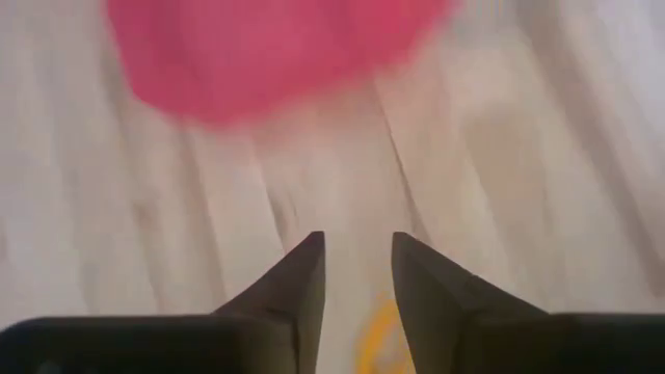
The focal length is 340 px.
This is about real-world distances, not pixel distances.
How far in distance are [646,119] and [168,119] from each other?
0.33 m

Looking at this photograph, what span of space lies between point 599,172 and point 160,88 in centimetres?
30.6

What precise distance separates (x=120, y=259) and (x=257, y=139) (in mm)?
124

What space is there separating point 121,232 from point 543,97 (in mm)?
304

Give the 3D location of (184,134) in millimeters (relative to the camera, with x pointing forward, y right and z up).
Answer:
(233, -101, 38)

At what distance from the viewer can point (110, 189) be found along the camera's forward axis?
231 mm

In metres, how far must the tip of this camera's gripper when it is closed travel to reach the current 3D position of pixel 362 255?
0.11

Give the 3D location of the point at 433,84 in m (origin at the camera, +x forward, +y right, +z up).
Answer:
(0.230, 0.072, 0.071)

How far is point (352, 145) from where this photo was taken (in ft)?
0.75

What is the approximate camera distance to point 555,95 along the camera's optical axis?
0.744 ft

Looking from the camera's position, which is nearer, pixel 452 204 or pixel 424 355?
pixel 424 355

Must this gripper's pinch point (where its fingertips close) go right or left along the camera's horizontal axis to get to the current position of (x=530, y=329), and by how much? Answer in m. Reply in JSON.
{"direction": "right", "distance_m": 0.017}

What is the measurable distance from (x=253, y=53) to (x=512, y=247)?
0.22 m

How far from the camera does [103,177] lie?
9.14 inches

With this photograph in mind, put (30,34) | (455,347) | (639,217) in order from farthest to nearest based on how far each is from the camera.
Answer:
(30,34)
(639,217)
(455,347)

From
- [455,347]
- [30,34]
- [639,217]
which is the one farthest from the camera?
[30,34]

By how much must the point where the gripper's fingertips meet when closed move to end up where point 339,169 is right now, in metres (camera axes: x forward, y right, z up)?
(0.117, -0.004, 0.031)

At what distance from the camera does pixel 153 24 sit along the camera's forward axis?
0.24m

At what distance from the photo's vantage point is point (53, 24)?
0.25 meters

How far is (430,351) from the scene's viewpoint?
77 millimetres

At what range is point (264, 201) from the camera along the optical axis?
0.741 ft

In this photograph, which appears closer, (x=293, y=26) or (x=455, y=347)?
(x=455, y=347)

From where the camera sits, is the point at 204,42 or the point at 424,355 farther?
the point at 204,42

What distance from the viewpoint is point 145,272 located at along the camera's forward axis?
0.735 ft

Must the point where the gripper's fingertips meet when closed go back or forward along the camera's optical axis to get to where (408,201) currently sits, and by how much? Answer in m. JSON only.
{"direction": "forward", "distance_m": 0.114}

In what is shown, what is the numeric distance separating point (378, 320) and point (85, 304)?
0.20m

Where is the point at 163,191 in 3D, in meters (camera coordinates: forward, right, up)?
(0.229, -0.114, -0.002)
